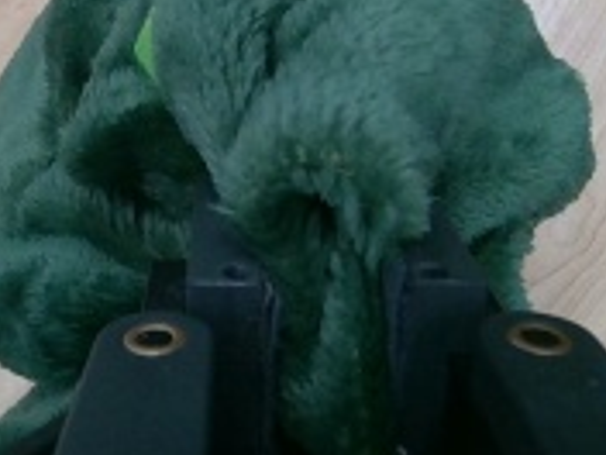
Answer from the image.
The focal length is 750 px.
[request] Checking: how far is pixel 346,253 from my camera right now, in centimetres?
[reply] 9.0 cm
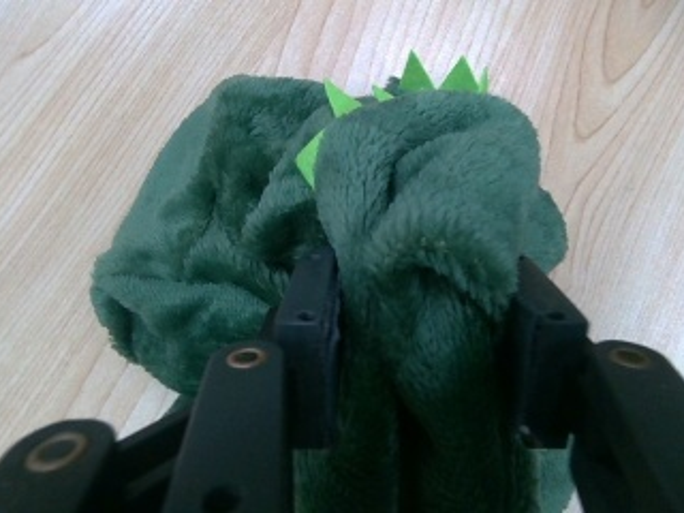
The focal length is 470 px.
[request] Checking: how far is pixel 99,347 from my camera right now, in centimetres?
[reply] 17.7 cm
